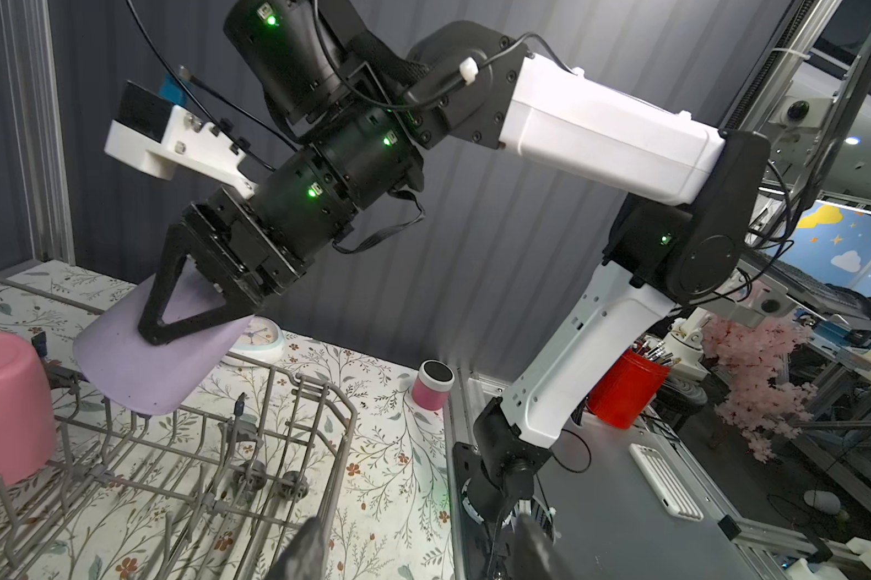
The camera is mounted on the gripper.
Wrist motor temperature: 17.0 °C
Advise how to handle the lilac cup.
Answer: Grip its rim gently but securely.
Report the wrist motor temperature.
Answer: 17.0 °C
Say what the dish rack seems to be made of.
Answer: The dish rack seems to be made of metal wire.
How far in front of the tool tip does the lilac cup @ (156, 361) sit along the gripper's axis, ignoring sideways offset? (in m)
Answer: 0.148 metres.
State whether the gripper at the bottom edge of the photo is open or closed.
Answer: The gripper is open, with its two fingers apart.
Which way, and how far, should the hand shift sideways to be centered on the lilac cup @ (156, 361)? (in m)
Answer: Left: 0.169 metres.
